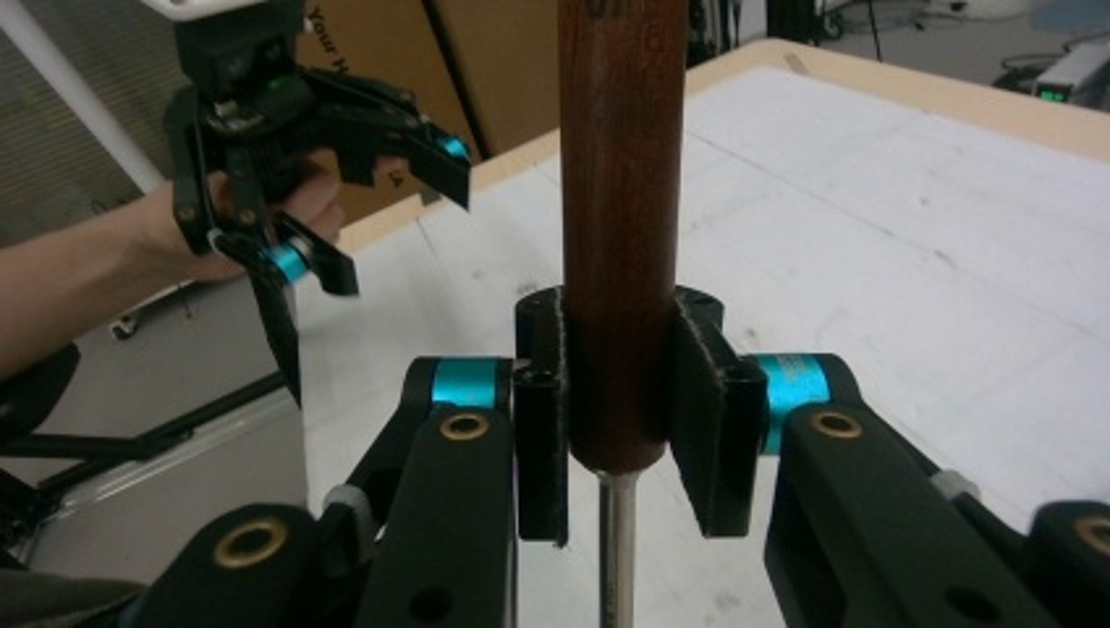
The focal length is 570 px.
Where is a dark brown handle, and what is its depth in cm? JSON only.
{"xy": [621, 35], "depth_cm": 7.2}
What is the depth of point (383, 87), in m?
0.30
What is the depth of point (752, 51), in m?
0.67
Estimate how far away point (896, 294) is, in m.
0.31
